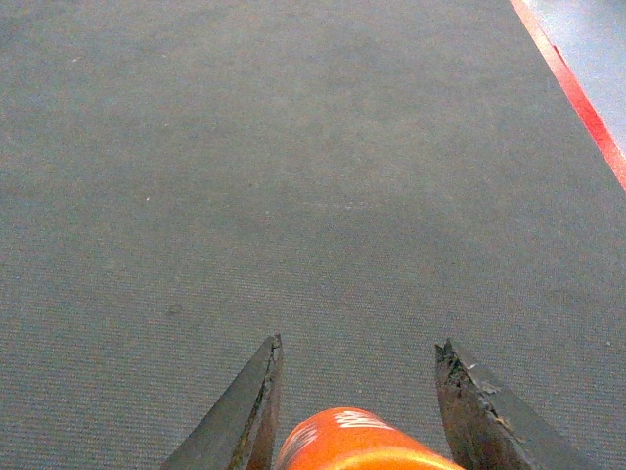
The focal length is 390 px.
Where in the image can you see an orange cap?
(342, 442)

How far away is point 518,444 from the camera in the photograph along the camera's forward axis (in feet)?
0.212

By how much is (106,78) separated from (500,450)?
0.537 meters

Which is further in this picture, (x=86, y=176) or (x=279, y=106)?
(x=279, y=106)

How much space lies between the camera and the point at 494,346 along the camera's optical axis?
0.874 feet

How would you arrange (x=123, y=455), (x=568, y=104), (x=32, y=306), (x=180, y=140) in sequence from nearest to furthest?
(x=123, y=455) → (x=32, y=306) → (x=180, y=140) → (x=568, y=104)

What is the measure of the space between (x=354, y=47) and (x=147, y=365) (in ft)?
1.637

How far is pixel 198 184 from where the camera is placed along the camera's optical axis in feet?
1.155

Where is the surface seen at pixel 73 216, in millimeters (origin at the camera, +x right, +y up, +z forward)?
(-201, 23, 321)

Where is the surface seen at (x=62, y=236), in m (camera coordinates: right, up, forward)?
(-0.202, 0.007, 0.308)

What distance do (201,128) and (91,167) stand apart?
0.112 meters

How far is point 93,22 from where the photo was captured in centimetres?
55.4

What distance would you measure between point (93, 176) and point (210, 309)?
0.607 ft

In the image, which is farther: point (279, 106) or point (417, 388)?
point (279, 106)

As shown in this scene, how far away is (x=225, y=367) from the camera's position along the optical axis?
248 mm

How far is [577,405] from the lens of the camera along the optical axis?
243 millimetres

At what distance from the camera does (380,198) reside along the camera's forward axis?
1.158ft

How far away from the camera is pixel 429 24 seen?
62.4 cm
